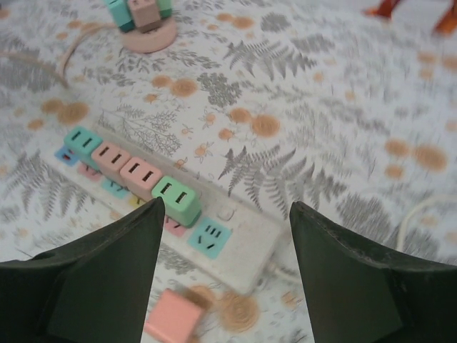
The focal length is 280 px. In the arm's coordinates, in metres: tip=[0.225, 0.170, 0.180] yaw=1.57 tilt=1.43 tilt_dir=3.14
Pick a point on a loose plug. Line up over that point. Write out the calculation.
Loose plug: at (171, 318)
Spot straight below the gripper: (231, 269)
Offset right in the picture ≈ -0.054 m
Offset up in the picture ≈ -0.041 m
Picture right, in the arm's axes = (cos(yaw), sin(yaw)) = (cos(1.57), sin(1.57)) = (0.001, 1.000)
Picture up, in the arm's axes = (-sin(yaw), cos(yaw)) = (-1.000, 0.001)
Move = offset right * picture right + offset up * picture up = -0.054 * (0.001, 1.000) + (-0.041) * (-1.000, 0.001) = (0.041, -0.054) m
New position = tip + move = (0.225, 0.170) + (0.041, -0.054) = (0.266, 0.116) m
Length of the move = sqrt(0.041^2 + (-0.054)^2) = 0.068 m
Lined up to begin with (within 0.02 m)? 0.068 >= 0.02, so no
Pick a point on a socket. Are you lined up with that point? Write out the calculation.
Socket: at (250, 232)
Spot straight below the gripper: (231, 269)
Offset right in the picture ≈ 0.020 m
Offset up in the picture ≈ 0.037 m
Picture right, in the arm's axes = (cos(yaw), sin(yaw)) = (cos(1.57), sin(1.57)) = (0.001, 1.000)
Picture up, in the arm's axes = (-sin(yaw), cos(yaw)) = (-1.000, 0.001)
Move = offset right * picture right + offset up * picture up = 0.020 * (0.001, 1.000) + 0.037 * (-1.000, 0.001) = (-0.037, 0.020) m
New position = tip + move = (0.225, 0.170) + (-0.037, 0.020) = (0.188, 0.190) m
Length of the move = sqrt((-0.037)^2 + 0.020^2) = 0.042 m
Lined up (within 0.02 m)? 0.042 >= 0.02, so no
